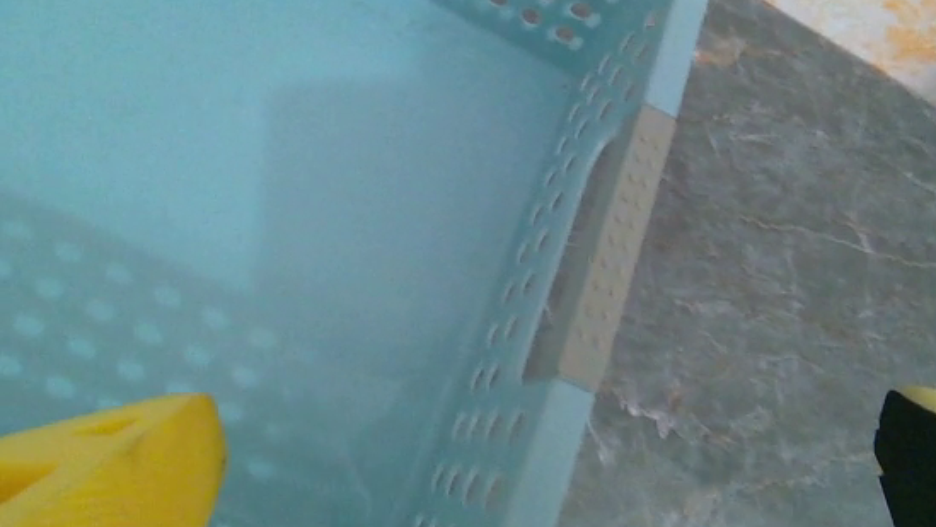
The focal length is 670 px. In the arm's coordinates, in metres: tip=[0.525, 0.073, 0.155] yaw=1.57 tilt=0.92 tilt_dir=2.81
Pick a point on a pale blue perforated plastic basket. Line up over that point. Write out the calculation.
Pale blue perforated plastic basket: pixel (331, 45)
Spot straight below the gripper: (382, 444)
Offset right in the image ≈ -0.031 m
Offset up in the image ≈ 0.140 m
Image right, in the arm's axes = (cos(yaw), sin(yaw)) = (cos(1.57), sin(1.57)) = (0.001, 1.000)
Image up, in the arm's axes = (-sin(yaw), cos(yaw)) = (-1.000, 0.001)
Move = offset right × image right + offset up × image up = -0.031 × (0.001, 1.000) + 0.140 × (-1.000, 0.001) = (-0.140, -0.031) m
Goal = tip + move = (0.525, 0.073) + (-0.140, -0.031) = (0.385, 0.042) m
Distance to move = √((-0.140)² + (-0.031)²) = 0.143 m
Lined up before the move (within 0.02 m)? 0.143 ≥ 0.02, so no
